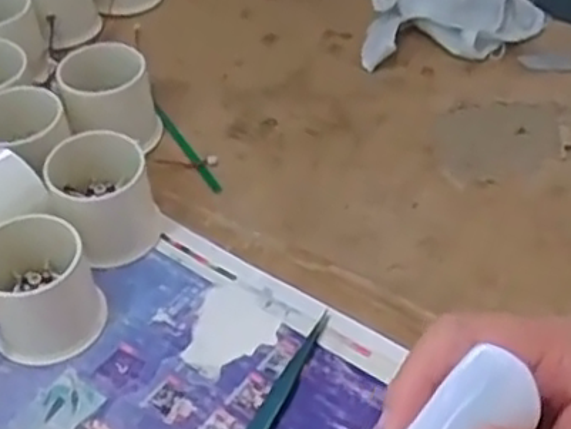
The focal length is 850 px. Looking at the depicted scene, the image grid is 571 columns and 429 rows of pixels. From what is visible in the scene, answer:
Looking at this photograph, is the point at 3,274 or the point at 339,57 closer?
the point at 3,274

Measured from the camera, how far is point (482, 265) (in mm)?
440

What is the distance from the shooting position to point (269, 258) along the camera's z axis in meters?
0.450

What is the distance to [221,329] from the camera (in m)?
0.416

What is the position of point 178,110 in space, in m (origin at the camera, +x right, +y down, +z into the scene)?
(-0.067, -0.066, 0.537)

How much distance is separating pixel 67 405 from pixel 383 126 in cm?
25.6

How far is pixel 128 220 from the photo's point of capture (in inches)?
17.41

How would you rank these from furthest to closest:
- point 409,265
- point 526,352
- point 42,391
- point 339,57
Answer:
point 339,57 > point 409,265 > point 42,391 > point 526,352

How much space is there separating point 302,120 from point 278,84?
39mm

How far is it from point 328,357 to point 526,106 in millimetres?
225

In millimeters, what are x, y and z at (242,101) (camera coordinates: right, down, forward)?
(-27, -72, 543)

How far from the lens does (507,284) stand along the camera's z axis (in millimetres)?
429

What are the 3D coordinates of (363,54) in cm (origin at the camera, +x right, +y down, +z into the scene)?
(5.2, -10.7, 57.2)

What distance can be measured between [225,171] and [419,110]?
0.435ft

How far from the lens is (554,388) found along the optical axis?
0.247m

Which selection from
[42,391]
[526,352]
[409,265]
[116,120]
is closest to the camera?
[526,352]

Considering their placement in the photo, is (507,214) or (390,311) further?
(507,214)

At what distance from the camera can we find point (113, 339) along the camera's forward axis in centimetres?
41.4

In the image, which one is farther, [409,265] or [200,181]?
[200,181]

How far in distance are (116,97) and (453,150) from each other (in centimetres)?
19.9

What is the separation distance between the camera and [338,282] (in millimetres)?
435

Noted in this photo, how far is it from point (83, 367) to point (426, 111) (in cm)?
26.6

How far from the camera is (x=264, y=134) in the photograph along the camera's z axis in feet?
1.718
